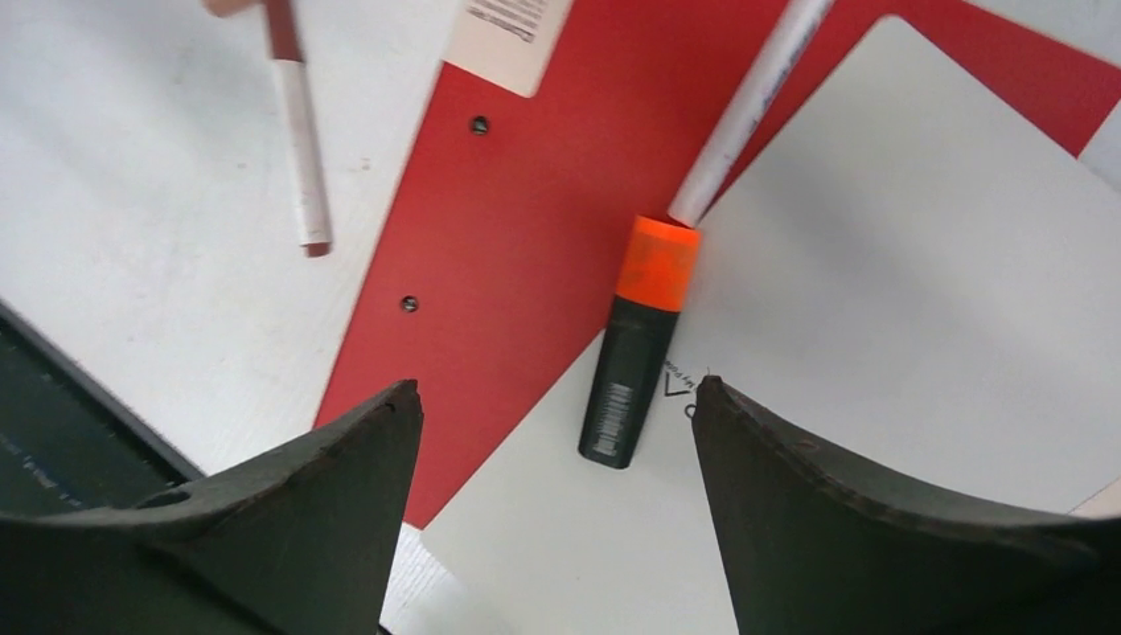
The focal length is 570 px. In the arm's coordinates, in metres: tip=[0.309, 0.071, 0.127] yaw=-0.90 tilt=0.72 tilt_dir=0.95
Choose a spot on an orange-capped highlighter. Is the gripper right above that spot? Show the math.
Orange-capped highlighter: at (652, 287)
Where the gripper would land: (609, 326)
Error right in the picture ≈ 0.017 m
Error up in the picture ≈ 0.016 m
Picture right, in the arm's axes = (cos(yaw), sin(yaw)) = (cos(-0.90), sin(-0.90)) = (0.622, -0.783)
Picture up, in the arm's axes = (-sin(yaw), cos(yaw)) = (0.783, 0.622)
Move = error right × picture right + error up × picture up = 0.017 × (0.622, -0.783) + 0.016 × (0.783, 0.622) = (0.023, -0.003) m
Goal = tip + move = (0.309, 0.071) + (0.023, -0.003) = (0.332, 0.068) m
Length of the move = √(0.023² + (-0.003)²) = 0.023 m
Lined up (within 0.02 m)? 0.023 ≥ 0.02, so no
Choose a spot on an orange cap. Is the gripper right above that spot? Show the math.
Orange cap: at (664, 245)
Where the gripper would land: (609, 326)
Error right in the picture ≈ 0.021 m
Error up in the picture ≈ 0.033 m
Picture right, in the arm's axes = (cos(yaw), sin(yaw)) = (cos(-0.90), sin(-0.90)) = (0.622, -0.783)
Picture up, in the arm's axes = (-sin(yaw), cos(yaw)) = (0.783, 0.622)
Move = error right × picture right + error up × picture up = 0.021 × (0.622, -0.783) + 0.033 × (0.783, 0.622) = (0.039, 0.004) m
Goal = tip + move = (0.309, 0.071) + (0.039, 0.004) = (0.348, 0.075) m
Length of the move = √(0.039² + 0.004²) = 0.039 m
Lined up (within 0.02 m)? 0.039 ≥ 0.02, so no
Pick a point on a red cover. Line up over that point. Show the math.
Red cover: at (520, 201)
Where the gripper would land: (609, 326)
Error right in the picture ≈ -0.041 m
Error up in the picture ≈ 0.050 m
Picture right, in the arm's axes = (cos(yaw), sin(yaw)) = (cos(-0.90), sin(-0.90)) = (0.622, -0.783)
Picture up, in the arm's axes = (-sin(yaw), cos(yaw)) = (0.783, 0.622)
Move = error right × picture right + error up × picture up = -0.041 × (0.622, -0.783) + 0.050 × (0.783, 0.622) = (0.014, 0.063) m
Goal = tip + move = (0.309, 0.071) + (0.014, 0.063) = (0.323, 0.134) m
Length of the move = √(0.014² + 0.063²) = 0.065 m
Lined up to begin with (within 0.02 m)? 0.065 ≥ 0.02, so no
